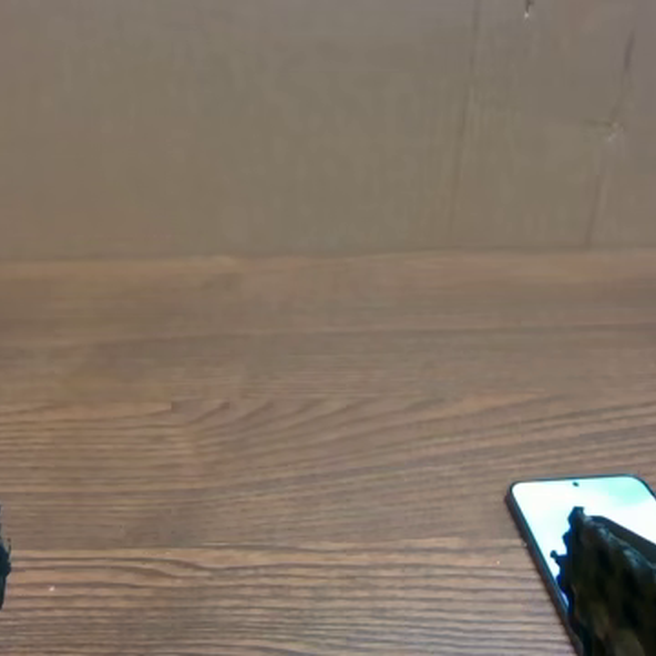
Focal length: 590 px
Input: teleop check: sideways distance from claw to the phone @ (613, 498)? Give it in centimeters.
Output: 17.1 centimeters to the right
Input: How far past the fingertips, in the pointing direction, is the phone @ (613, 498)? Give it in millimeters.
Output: 169 millimeters
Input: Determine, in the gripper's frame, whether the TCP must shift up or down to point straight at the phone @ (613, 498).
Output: down
